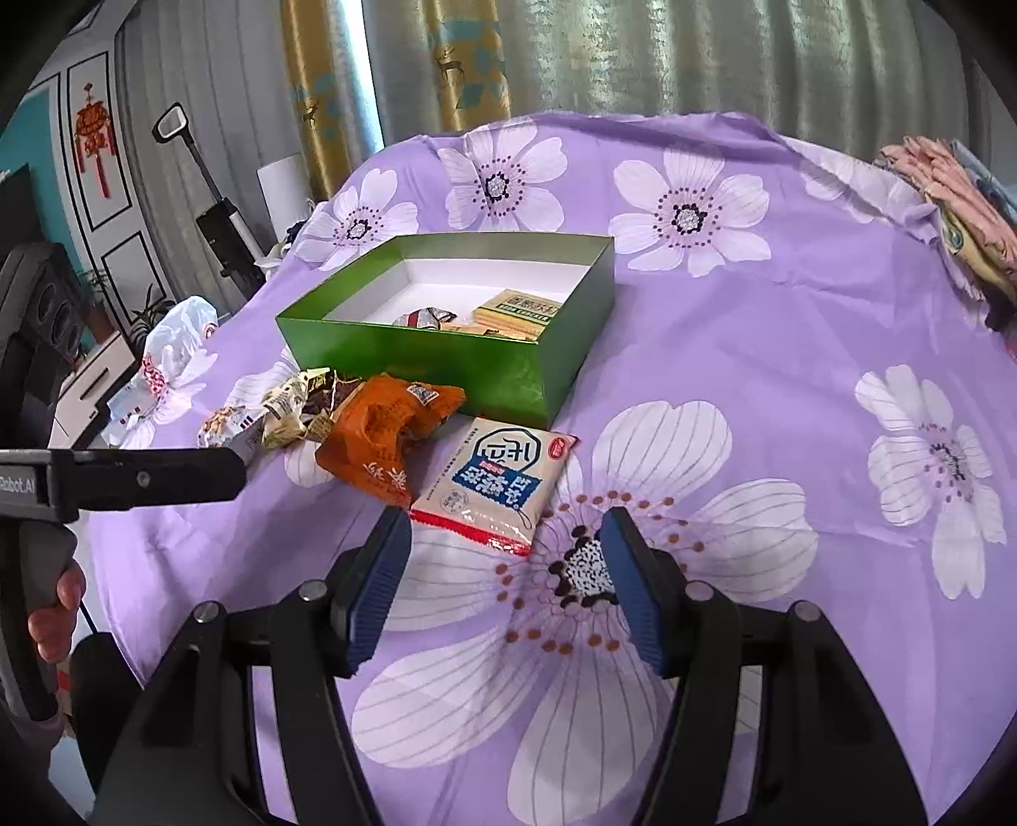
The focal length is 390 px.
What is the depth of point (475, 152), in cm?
52.8
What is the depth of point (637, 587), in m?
0.081
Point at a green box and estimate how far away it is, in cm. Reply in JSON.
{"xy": [341, 325], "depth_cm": 27.6}
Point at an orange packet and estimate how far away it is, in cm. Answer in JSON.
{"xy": [386, 414], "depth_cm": 22.6}
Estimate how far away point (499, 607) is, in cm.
17.2
